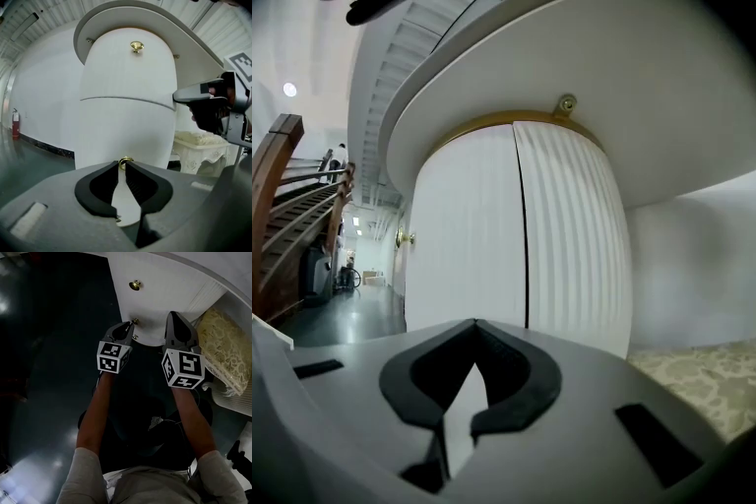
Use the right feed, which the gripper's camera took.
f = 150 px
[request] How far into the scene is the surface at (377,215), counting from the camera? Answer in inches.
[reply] 117.8in
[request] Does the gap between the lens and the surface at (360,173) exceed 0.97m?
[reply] yes
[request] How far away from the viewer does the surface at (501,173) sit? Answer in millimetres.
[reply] 120mm
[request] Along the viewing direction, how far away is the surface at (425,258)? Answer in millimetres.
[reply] 137mm
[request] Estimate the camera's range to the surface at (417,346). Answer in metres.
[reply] 0.058m
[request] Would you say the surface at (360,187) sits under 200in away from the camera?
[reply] yes
